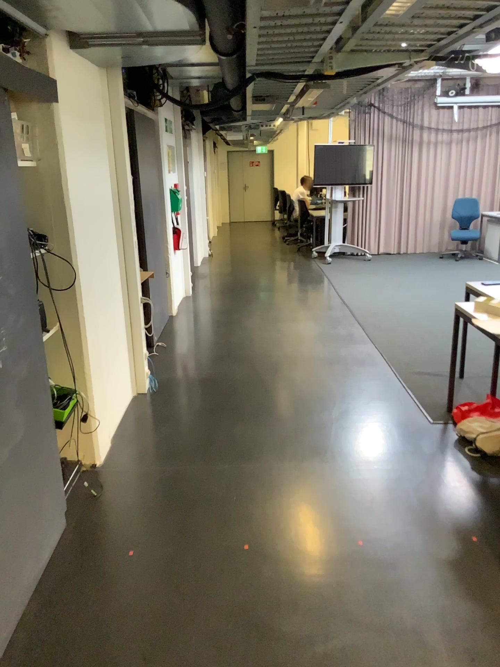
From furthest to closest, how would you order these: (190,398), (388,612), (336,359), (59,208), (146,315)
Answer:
(336,359), (146,315), (190,398), (59,208), (388,612)

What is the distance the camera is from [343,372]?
14.3 ft

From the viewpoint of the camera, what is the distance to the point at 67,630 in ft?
6.51

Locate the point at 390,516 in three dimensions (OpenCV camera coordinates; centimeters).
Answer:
(66, 89, 258)

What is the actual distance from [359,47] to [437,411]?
2.29m

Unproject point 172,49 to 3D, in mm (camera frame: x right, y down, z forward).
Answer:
(-378, -1358, 2719)

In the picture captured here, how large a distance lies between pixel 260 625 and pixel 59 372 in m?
1.56

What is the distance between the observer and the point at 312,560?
231 centimetres

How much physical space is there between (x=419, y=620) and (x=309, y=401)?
77.3 inches

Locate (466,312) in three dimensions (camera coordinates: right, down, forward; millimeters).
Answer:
(1258, -78, 3205)

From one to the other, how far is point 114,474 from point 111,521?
0.42m

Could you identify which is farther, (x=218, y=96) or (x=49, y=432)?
(x=218, y=96)

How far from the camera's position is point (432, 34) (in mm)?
2570

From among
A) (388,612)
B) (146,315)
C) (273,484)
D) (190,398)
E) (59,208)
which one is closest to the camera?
(388,612)

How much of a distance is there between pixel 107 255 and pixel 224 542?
1839 mm

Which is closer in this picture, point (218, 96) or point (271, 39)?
point (271, 39)

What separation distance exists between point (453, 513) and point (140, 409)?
210cm

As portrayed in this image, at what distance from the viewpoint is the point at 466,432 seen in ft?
9.46

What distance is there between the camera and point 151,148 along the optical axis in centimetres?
482

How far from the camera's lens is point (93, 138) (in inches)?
127

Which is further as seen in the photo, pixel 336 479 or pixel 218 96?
pixel 218 96

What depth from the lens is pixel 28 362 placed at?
217cm

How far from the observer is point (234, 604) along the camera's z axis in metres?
2.09
